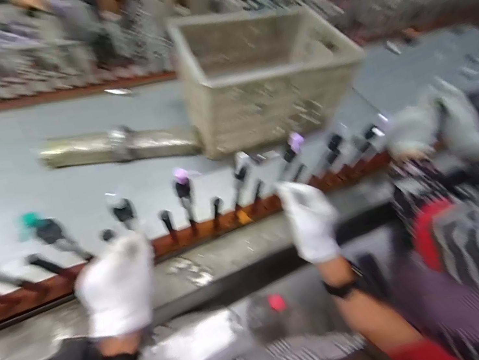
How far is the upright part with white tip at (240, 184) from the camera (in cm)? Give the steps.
Endpoints: (239, 151), (237, 211)
Physical span ≈ 11.5 cm
Apparent span = √((239 - 237)² + (211 - 151)²) = 60 px
Focal length ≈ 230 px
Depth = focal length × physical span / apparent span = 230 × 11.5 / 60 = 44.1 cm
